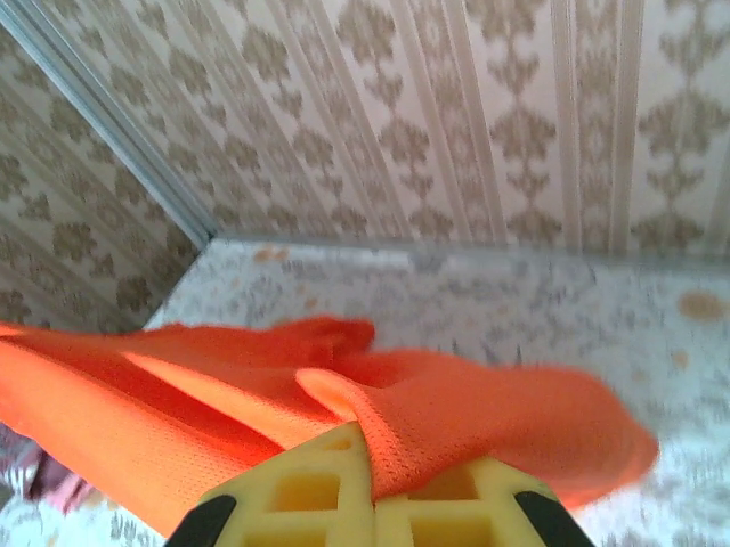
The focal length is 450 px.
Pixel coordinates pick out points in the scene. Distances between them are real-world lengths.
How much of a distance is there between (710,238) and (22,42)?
91.8 centimetres

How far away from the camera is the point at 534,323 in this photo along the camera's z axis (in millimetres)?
500

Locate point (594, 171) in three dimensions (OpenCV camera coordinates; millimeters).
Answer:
(240, -108, 468)

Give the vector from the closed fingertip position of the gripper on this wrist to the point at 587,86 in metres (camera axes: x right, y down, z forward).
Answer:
(0.201, -0.208, 0.312)

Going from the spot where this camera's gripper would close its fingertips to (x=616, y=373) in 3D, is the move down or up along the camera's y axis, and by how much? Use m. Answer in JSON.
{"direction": "down", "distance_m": 0.063}

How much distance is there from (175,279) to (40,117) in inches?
13.64

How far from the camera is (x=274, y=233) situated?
0.825 meters

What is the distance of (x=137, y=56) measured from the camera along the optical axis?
24.25 inches

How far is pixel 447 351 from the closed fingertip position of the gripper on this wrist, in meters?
0.436

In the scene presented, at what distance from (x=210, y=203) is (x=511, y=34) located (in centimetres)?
62.7

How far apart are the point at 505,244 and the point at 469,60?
257mm

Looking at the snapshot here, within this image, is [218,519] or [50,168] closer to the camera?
[218,519]

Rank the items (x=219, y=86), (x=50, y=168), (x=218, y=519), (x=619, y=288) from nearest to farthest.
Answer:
(x=218, y=519) < (x=619, y=288) < (x=219, y=86) < (x=50, y=168)

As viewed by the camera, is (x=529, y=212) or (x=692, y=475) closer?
(x=692, y=475)

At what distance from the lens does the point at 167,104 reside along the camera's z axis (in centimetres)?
66.9

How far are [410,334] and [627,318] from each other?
239mm

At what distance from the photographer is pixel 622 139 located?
16.94 inches

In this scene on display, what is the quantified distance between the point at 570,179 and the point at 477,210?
0.409ft

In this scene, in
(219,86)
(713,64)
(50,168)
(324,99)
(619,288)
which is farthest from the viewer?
(50,168)

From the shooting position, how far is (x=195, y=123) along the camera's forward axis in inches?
26.69

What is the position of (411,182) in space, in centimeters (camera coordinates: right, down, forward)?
(5.7, -12.0, 59.1)

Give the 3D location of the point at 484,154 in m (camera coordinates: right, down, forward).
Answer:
(0.133, -0.136, 0.509)

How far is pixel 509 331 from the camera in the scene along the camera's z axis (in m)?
0.505

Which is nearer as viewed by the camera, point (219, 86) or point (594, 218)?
point (594, 218)

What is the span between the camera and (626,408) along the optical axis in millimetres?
407

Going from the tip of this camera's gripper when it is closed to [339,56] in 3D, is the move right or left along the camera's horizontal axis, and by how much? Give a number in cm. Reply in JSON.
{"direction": "left", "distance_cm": 3.3}

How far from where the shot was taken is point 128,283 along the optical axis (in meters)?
0.796
